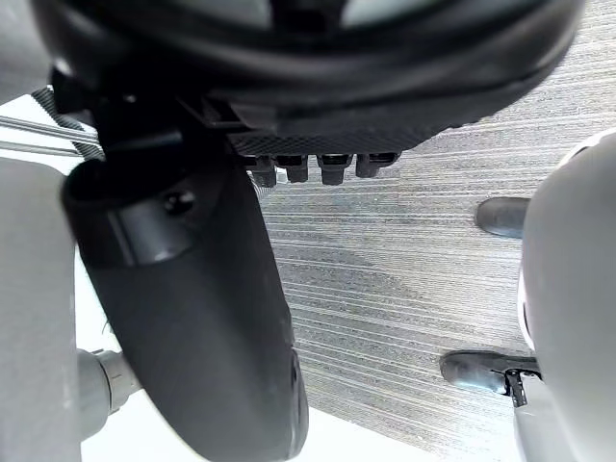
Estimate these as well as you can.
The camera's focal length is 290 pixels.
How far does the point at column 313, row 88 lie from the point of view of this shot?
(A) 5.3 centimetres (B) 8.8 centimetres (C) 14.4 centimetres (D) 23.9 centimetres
(A)
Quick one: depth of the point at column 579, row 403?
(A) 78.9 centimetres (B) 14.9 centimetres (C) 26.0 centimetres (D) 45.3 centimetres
(B)
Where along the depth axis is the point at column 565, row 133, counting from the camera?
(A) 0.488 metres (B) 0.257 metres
(A)
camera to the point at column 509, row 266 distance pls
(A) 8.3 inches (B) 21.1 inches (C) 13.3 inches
(B)
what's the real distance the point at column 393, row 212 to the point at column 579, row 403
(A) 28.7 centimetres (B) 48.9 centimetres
(B)
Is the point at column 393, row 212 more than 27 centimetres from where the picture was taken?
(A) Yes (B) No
(A)
